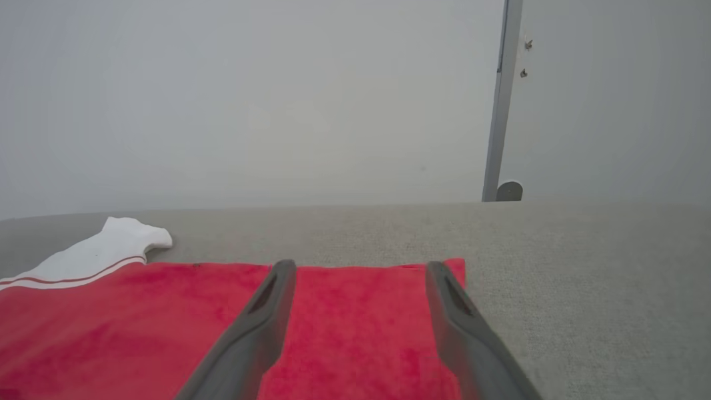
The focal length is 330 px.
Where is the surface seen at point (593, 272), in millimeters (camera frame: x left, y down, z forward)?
(-183, 56, 250)

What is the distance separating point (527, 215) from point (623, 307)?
0.12 metres

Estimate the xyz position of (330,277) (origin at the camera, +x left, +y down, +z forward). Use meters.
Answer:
(0.020, 0.062, 0.262)

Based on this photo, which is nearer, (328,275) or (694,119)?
(328,275)

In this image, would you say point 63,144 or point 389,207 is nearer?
point 389,207

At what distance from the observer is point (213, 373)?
0.07m

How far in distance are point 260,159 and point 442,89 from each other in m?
0.32

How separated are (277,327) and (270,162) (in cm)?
51.1

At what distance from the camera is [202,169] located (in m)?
0.60

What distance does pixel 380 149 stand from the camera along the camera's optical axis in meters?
0.53

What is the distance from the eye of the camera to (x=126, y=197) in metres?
0.67

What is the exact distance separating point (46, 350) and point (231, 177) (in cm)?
40.4

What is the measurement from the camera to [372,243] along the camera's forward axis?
0.998 feet

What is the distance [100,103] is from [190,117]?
0.17 m

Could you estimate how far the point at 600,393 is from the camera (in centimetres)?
17.4

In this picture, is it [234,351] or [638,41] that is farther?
[638,41]

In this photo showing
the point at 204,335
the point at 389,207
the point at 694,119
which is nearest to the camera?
the point at 204,335

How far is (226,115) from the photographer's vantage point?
53.5 centimetres

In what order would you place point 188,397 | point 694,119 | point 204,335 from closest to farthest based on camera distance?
1. point 188,397
2. point 204,335
3. point 694,119

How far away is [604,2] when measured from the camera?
17.78 inches

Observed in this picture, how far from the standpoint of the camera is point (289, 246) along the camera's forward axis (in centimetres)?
31.3

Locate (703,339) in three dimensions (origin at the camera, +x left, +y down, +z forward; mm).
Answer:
(-218, 87, 194)

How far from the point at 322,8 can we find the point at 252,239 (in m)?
0.31
